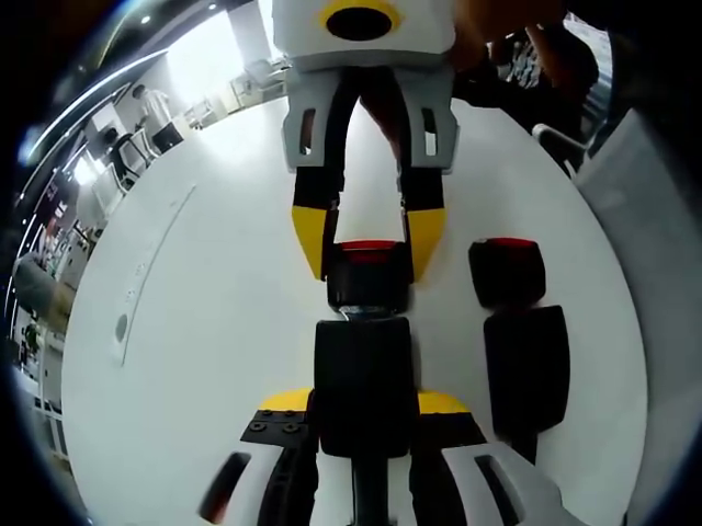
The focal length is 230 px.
Find the depth of the surface at (290, 400).
1. 0.172m 2. 0.062m 3. 0.087m 4. 0.123m
3. 0.087m
Distance from the surface at (547, 229) to the surface at (430, 92)?
1. 0.041m 2. 0.021m 3. 0.162m 4. 0.082m
3. 0.162m
Distance of the surface at (547, 229) from the lens?
1. 0.159m 2. 0.079m
1. 0.159m
The surface at (430, 92) is it farther from camera than the surface at (528, 199)?
1. Yes 2. No
2. No
